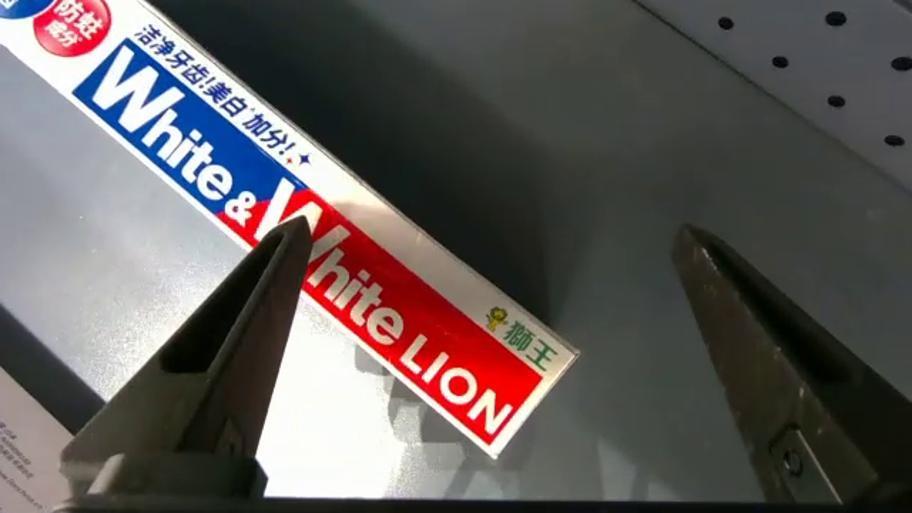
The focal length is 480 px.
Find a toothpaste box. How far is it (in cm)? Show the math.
Location: (479, 358)
Edges: (237, 242), (317, 144)
Apparent size = √((317 - 237)² + (242 - 144)²) = 127 px
True size ≈ 3.6 cm
Distance from the camera = focal length × true size / apparent size = 480 × 3.6 / 127 = 13.6 cm
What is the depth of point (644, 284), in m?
0.180
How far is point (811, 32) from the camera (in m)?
0.158
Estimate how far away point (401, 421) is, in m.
0.165
